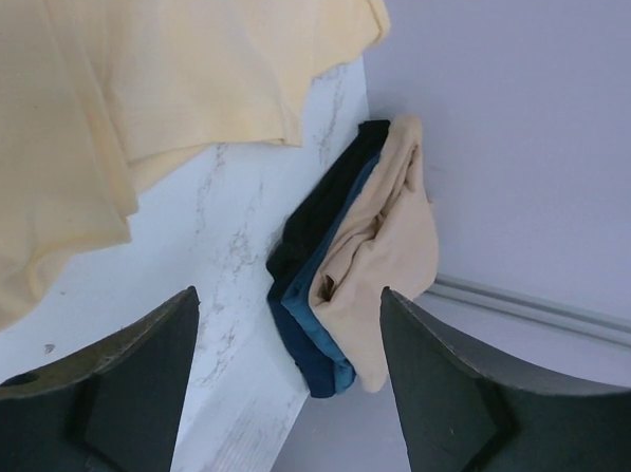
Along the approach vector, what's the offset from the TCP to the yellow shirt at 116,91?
To be level with the yellow shirt at 116,91, the gripper must still advance 10.6 centimeters.
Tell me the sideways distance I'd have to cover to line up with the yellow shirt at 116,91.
The side-to-side move that centers the gripper on the yellow shirt at 116,91 is 8.4 centimeters to the left.
